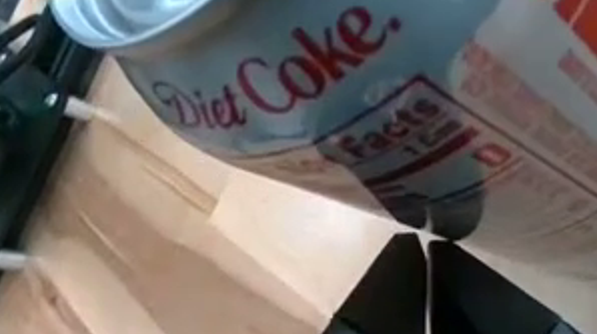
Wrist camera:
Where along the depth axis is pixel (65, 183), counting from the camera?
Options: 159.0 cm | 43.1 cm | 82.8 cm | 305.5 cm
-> 43.1 cm
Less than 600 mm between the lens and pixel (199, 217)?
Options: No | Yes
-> Yes
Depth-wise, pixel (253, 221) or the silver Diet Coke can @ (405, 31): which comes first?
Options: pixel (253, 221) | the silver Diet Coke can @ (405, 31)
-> the silver Diet Coke can @ (405, 31)
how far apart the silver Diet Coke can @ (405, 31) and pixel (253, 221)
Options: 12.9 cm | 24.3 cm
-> 24.3 cm
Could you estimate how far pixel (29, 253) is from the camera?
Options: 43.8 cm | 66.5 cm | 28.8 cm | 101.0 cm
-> 43.8 cm
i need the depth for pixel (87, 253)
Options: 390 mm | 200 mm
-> 390 mm
